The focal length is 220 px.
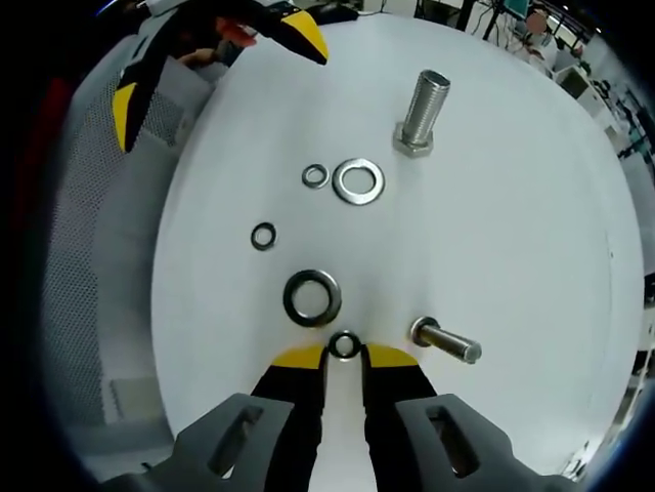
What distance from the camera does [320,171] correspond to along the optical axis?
145 mm

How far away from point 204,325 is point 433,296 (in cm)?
15.8

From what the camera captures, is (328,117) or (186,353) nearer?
(186,353)

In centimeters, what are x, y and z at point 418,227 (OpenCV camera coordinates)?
(5.4, -1.5, 13.4)

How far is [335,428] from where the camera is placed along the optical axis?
0.365 feet

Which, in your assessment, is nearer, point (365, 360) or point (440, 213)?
point (365, 360)

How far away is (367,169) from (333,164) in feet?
0.082

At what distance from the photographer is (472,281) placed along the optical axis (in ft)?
0.410

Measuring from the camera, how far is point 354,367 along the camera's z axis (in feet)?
0.393

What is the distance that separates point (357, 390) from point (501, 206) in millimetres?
172

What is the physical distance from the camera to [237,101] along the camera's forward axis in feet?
0.554

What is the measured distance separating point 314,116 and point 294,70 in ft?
0.302

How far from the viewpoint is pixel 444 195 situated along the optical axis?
13.7 centimetres

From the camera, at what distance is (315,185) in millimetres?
143

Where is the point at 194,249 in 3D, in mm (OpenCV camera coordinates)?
(-106, -1, 140)

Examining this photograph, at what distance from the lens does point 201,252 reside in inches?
5.49

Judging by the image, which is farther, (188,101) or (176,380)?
(188,101)

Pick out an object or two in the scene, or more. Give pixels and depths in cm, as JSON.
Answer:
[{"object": "small bolt", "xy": [447, 341], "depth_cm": 8.1}, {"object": "large washer", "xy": [314, 297], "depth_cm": 12.8}, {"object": "small washer", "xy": [345, 345], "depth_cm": 12.2}]
